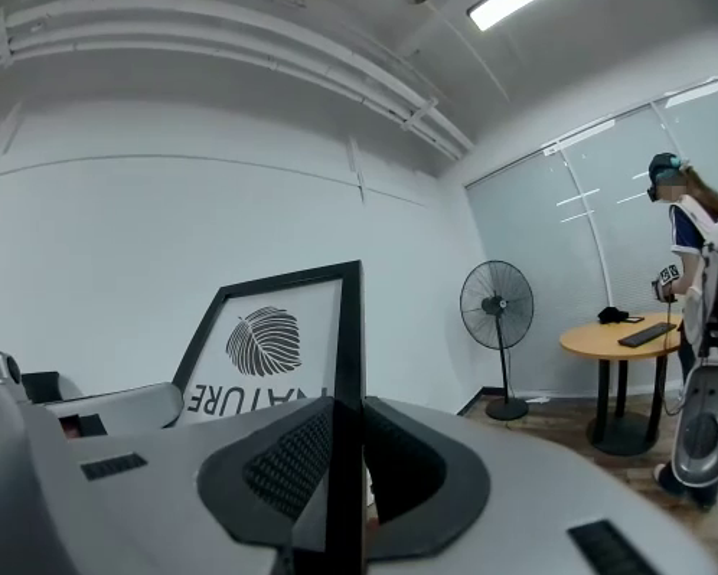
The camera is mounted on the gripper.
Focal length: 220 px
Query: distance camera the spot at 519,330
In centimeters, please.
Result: 176.4 centimeters
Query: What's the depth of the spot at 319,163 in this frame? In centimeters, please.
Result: 138.5 centimeters
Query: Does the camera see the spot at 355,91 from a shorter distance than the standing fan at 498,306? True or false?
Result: true
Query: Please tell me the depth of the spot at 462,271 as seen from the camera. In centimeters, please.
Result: 233.5 centimeters
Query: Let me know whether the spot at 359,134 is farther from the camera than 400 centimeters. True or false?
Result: false
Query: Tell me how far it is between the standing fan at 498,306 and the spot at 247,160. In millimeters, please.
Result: 2230 millimeters
